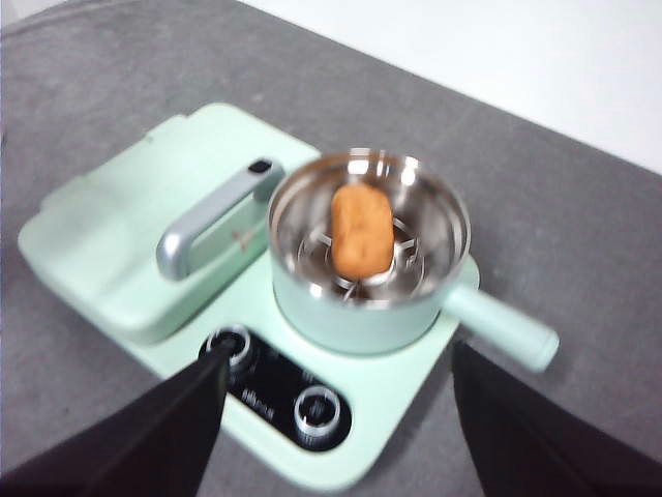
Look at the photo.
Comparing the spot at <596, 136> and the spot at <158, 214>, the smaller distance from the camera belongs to the spot at <158, 214>.
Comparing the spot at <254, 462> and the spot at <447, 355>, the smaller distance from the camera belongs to the spot at <254, 462>.
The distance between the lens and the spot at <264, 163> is 15.9 inches.
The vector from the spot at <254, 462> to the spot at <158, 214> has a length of 8.8 inches.
